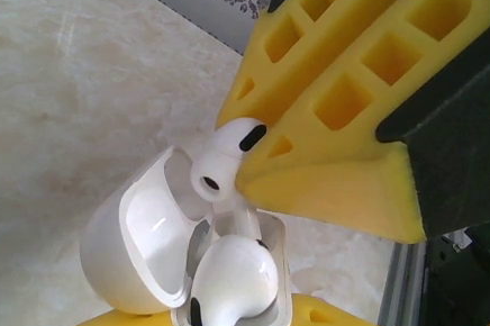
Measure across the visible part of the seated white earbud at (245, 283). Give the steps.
Real size ~ 1.5 cm
Opposite edges: (193, 283), (277, 283)
Size in pixels = 277 - 193 = 84 px
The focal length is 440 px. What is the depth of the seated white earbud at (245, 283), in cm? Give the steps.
Depth = focal length * real size / size in pixels = 440 * 1.5 / 84 = 7.9 cm
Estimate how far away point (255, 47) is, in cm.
11.1
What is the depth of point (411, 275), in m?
0.473
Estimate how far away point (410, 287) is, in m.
0.457
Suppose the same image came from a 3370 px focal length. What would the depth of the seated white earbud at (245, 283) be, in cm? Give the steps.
Depth = focal length * real size / size in pixels = 3370 * 1.5 / 84 = 60.2 cm
